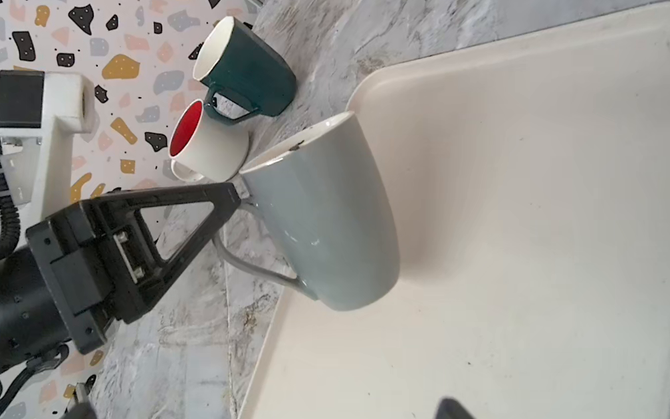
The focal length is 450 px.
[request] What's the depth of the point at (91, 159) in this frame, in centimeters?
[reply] Around 68.0 cm.
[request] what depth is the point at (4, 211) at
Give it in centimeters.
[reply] It's about 22.7 cm away.
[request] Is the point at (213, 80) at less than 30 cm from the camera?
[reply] no
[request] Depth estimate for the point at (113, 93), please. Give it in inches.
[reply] Close to 27.0 in.
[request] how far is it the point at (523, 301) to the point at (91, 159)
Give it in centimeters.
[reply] About 65.9 cm apart.
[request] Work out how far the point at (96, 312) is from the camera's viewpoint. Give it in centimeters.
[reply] It's roughly 20.8 cm from the lens.
